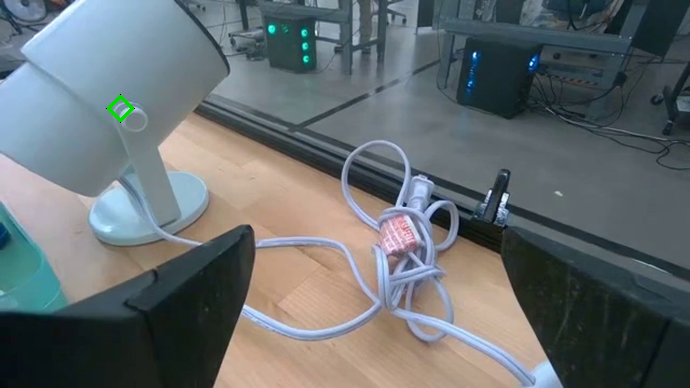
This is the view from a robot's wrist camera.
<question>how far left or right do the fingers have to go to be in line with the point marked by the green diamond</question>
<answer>left 16.6cm</answer>
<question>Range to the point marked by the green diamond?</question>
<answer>24.0cm</answer>
